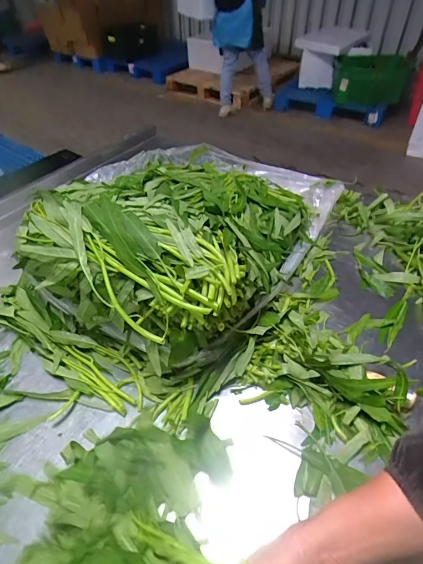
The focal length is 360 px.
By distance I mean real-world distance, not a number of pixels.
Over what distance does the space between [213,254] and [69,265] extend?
0.681 ft

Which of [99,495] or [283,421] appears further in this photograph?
[283,421]

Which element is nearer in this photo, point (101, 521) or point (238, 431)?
point (101, 521)

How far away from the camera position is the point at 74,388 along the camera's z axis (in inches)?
21.99

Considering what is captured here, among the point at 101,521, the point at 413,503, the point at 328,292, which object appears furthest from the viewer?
the point at 328,292

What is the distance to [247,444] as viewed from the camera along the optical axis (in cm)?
49.2

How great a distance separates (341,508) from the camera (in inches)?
12.35

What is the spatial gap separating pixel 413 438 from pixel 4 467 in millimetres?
512

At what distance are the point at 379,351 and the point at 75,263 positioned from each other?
0.506m

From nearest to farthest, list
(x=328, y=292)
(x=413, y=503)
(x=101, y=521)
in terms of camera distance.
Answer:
(x=413, y=503), (x=101, y=521), (x=328, y=292)

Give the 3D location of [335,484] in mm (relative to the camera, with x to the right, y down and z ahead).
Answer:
(158, 259, 454)

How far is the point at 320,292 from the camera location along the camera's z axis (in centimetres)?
68.8

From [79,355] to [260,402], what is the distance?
0.309 metres

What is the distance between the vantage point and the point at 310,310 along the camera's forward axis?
0.659 meters

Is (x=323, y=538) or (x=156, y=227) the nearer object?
(x=323, y=538)

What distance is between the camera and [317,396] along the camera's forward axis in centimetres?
52.6

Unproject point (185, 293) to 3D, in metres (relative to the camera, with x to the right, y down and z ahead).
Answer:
(-0.035, 0.016, 0.468)

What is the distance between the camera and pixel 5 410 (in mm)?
554

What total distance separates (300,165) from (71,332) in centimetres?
226.5

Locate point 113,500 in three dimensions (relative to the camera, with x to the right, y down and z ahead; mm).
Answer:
(-121, 269, 437)

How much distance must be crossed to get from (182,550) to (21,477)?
242 millimetres

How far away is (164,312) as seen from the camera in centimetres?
46.1

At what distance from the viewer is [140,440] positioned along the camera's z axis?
495 millimetres
